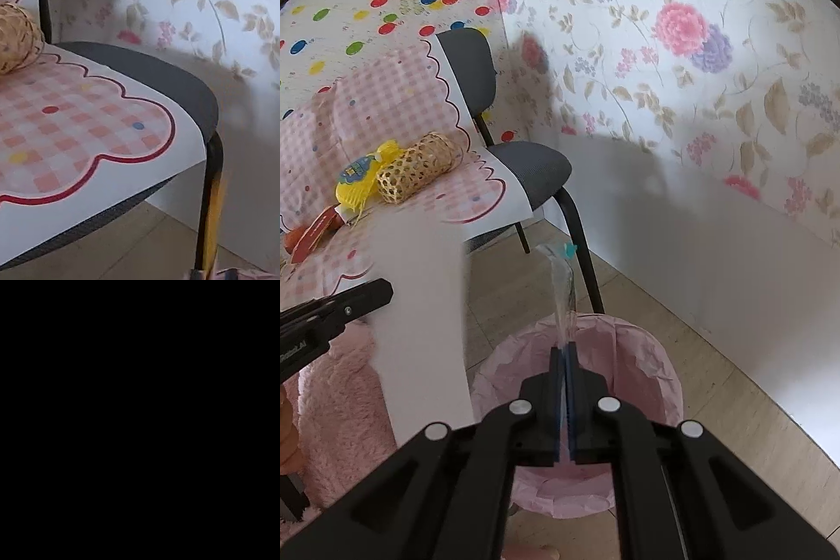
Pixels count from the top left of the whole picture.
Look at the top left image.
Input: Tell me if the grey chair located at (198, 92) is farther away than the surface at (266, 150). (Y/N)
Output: N
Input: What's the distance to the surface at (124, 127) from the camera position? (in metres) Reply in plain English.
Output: The distance from the camera to the surface at (124, 127) is 0.257 meters.
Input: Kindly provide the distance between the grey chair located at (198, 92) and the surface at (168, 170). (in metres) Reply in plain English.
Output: As the crow flies, the grey chair located at (198, 92) to the surface at (168, 170) is 0.127 meters.
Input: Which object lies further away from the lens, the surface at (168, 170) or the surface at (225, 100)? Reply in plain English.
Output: In this photo, of the surface at (168, 170) and the surface at (225, 100), the more distant one is the surface at (225, 100).
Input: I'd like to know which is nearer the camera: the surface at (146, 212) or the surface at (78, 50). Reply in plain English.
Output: In the depth comparison of the surface at (146, 212) and the surface at (78, 50), the closer one is the surface at (78, 50).
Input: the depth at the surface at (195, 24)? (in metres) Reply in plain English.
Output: The surface at (195, 24) is at a depth of 0.595 meters.
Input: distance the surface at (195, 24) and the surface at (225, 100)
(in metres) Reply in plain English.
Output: Between the surface at (195, 24) and the surface at (225, 100), the distance is 0.165 meters.
